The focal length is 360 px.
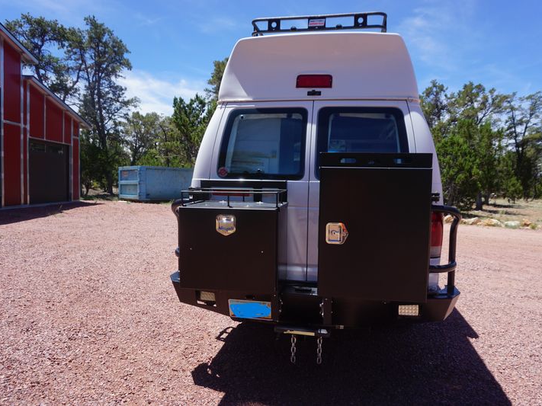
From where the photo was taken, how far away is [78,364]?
3.26 metres

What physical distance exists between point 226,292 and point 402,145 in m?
1.85

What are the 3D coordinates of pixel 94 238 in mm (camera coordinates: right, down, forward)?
(-4493, 895, 9269)

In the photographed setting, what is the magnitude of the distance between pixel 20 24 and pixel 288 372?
4090 centimetres

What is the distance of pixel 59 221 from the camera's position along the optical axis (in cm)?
1178

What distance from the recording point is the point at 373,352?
360 cm

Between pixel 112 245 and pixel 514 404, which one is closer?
pixel 514 404

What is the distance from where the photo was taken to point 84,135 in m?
29.9

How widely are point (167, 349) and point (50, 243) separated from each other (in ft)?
20.5

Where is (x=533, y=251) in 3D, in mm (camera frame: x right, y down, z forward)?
(6835, 1270, 9273)

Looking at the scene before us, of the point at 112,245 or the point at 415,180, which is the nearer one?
the point at 415,180

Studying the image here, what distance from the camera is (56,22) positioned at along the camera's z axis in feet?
109

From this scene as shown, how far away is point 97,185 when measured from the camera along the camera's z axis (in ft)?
103

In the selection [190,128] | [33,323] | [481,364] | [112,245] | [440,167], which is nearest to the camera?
[481,364]

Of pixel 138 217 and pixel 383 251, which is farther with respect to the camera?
pixel 138 217

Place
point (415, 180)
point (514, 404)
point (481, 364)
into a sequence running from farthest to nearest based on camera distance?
1. point (481, 364)
2. point (514, 404)
3. point (415, 180)

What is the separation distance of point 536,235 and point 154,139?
134 ft

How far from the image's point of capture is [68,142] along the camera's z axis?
59.9 ft

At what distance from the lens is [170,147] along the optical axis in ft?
87.0

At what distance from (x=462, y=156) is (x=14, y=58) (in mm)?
21206

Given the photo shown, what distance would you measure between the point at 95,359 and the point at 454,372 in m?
3.28

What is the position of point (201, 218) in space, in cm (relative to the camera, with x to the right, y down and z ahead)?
(-48, 11, 253)

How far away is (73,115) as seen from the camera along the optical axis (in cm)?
1821
